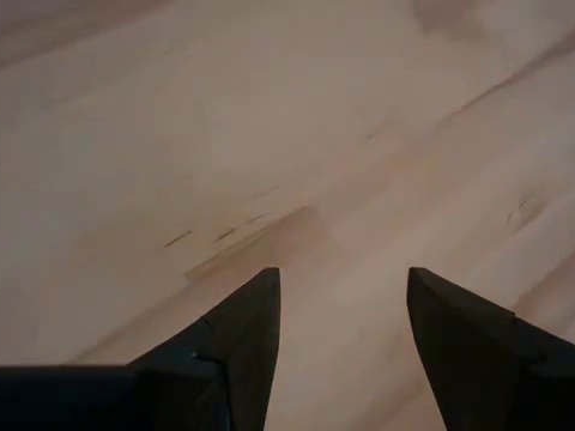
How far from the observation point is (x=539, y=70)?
0.784 ft

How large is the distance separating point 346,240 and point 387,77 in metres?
0.090

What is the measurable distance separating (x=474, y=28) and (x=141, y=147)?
19.8cm

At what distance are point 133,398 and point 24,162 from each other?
0.157 metres

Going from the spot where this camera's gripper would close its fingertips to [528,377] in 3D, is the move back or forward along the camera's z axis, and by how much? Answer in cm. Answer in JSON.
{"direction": "back", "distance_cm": 5.5}

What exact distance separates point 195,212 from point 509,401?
0.487ft

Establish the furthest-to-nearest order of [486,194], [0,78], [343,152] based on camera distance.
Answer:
1. [486,194]
2. [343,152]
3. [0,78]

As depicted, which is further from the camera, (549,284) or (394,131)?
(549,284)

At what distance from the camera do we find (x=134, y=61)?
0.169 meters

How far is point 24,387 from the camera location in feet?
0.120

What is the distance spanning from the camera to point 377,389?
0.220 metres

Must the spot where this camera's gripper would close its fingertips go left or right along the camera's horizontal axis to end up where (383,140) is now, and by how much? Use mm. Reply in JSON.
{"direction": "right", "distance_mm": 36}

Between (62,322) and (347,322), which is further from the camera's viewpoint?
(347,322)

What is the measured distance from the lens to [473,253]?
9.20 inches

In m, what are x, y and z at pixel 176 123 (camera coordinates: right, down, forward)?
(-0.049, -0.041, 0.176)

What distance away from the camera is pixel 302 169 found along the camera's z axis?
196 mm

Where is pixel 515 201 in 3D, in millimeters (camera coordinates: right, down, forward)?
(148, -9, 241)

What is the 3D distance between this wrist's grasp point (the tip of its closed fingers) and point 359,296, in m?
0.108

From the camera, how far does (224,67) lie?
0.591ft

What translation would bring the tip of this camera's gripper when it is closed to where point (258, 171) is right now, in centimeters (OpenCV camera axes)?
(-3.1, -4.1, 8.0)

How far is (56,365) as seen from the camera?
17.3 centimetres

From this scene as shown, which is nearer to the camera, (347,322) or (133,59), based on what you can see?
(133,59)

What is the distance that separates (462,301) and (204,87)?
145 mm

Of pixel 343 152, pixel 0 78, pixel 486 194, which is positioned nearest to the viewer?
pixel 0 78

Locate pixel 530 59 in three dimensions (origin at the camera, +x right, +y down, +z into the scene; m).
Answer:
(0.154, -0.099, 0.236)

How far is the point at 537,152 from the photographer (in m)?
0.244
